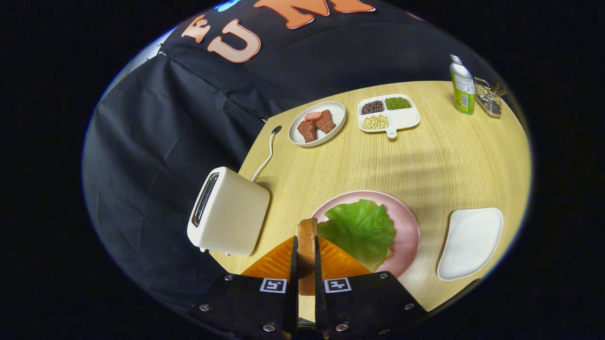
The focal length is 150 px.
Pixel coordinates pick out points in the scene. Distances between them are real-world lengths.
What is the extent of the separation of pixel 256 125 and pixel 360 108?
0.805 meters

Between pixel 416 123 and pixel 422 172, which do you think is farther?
pixel 416 123

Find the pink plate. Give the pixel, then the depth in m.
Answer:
(407, 226), 0.183 m

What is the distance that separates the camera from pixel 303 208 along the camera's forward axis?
0.340 meters

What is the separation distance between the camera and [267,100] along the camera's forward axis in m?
0.874

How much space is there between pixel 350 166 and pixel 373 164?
53mm

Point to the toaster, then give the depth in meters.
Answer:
(230,212), 0.299 meters

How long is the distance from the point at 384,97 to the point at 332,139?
0.227m

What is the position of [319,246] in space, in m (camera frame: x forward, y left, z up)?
(0.118, -0.011, -0.068)

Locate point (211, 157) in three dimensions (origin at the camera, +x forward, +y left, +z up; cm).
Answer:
(84.3, 60.8, 13.3)

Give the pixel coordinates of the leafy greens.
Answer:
[360,230]

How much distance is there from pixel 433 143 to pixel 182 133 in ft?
3.665

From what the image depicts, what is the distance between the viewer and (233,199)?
31.0 centimetres

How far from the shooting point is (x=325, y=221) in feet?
0.887

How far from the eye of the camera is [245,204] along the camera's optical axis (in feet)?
1.098

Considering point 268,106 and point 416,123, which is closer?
point 416,123

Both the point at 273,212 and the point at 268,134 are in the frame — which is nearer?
the point at 273,212

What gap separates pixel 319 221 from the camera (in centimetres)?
28.2

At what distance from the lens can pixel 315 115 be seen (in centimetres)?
46.6

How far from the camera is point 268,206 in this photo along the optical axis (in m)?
0.406
